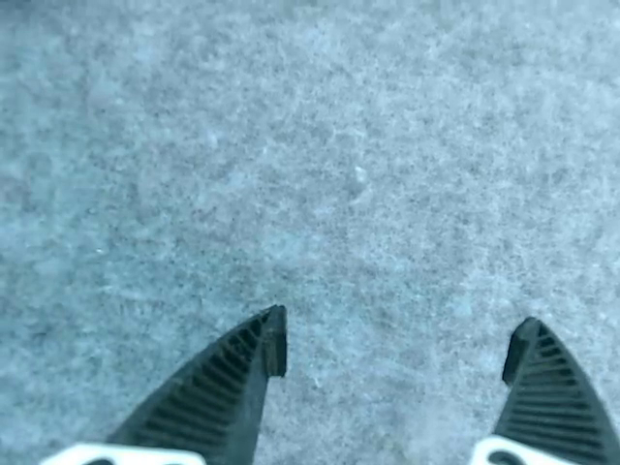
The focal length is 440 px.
* **more distant of pixel (523, 354) / pixel (563, 225):** pixel (563, 225)
* **lens-to-pixel (536, 141) distance:** 14.9 centimeters
* **pixel (556, 108) depth:** 15.2 centimeters
* **Euclidean distance pixel (556, 108) to pixel (133, 216):** 14.4 centimeters
* **pixel (209, 25) depth value:** 13.9 centimeters
* **d(pixel (209, 25), pixel (119, 171)):** 5.4 centimeters
* **distance camera to pixel (119, 171):** 13.0 centimeters
* **depth of pixel (133, 216):** 12.9 centimeters
